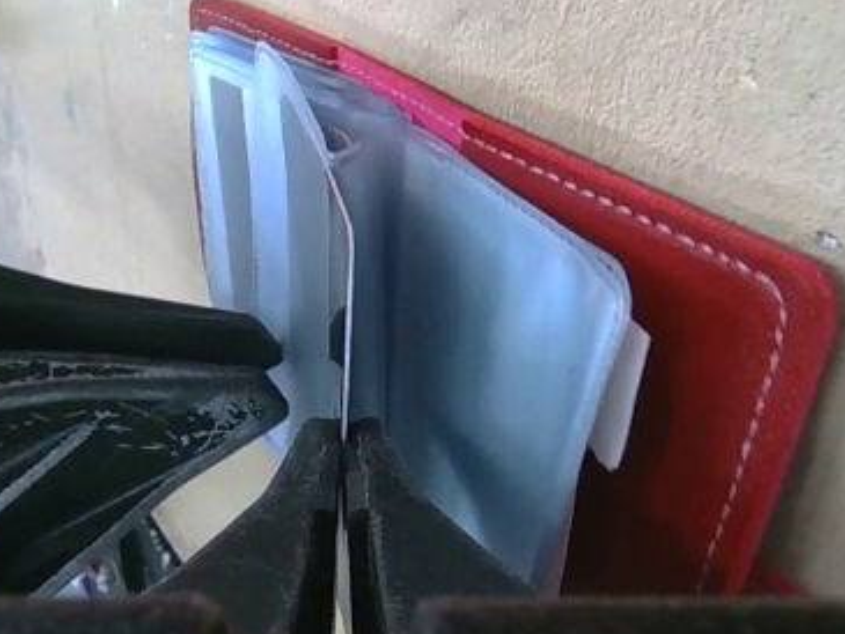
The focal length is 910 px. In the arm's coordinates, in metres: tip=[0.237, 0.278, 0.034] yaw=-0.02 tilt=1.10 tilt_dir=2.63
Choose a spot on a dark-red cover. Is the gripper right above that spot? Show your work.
Dark-red cover: at (739, 313)
Spot straight below the gripper: (409, 414)
Gap right in the picture: about 0.052 m
Gap up in the picture: about 0.038 m
Picture right, in the arm's axes = (cos(yaw), sin(yaw)) = (cos(-0.02), sin(-0.02)) = (1.000, -0.020)
Picture up, in the arm's axes = (-sin(yaw), cos(yaw)) = (0.020, 1.000)
Move = gap right * picture right + gap up * picture up = 0.052 * (1.000, -0.020) + 0.038 * (0.020, 1.000) = (0.053, 0.037) m
Target = tip + move = (0.237, 0.278) + (0.053, 0.037) = (0.290, 0.315) m
Length of the move = sqrt(0.053^2 + 0.037^2) = 0.065 m
Lined up (within 0.02 m)? 0.065 >= 0.02, so no
